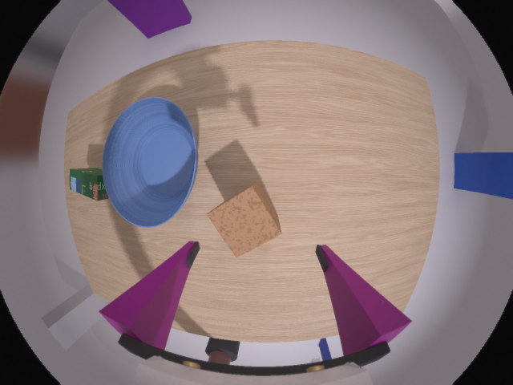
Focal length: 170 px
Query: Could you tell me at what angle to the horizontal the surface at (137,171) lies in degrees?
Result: about 56 degrees
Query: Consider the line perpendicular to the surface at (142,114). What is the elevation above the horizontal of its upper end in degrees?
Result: about 25 degrees
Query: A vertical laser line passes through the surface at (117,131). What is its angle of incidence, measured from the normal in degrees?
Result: about 72 degrees
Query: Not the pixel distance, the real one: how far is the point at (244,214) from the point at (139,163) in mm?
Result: about 233 mm
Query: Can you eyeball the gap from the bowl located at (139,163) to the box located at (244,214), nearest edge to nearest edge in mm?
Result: about 32 mm
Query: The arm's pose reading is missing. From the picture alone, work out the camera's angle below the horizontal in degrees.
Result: about 82 degrees
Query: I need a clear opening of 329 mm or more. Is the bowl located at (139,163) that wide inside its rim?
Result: no
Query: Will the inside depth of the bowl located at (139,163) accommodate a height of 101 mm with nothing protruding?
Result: no
